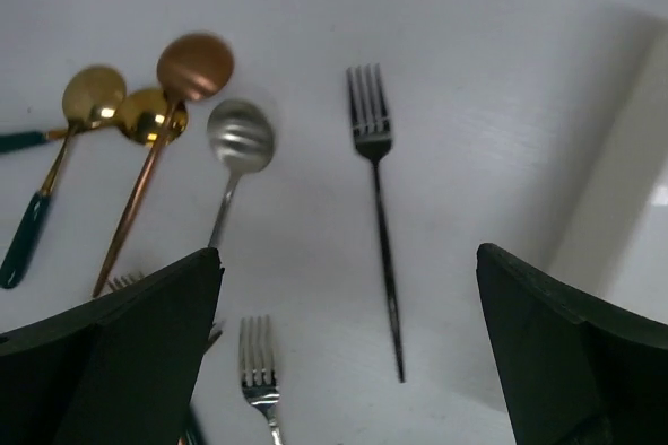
left or right the dark teal handle at (18, 256) = left
the silver steel fork at (257, 366) left/right of gripper = left
sideways alignment to the slim black fork at (367, 103) = right by 0.9 cm
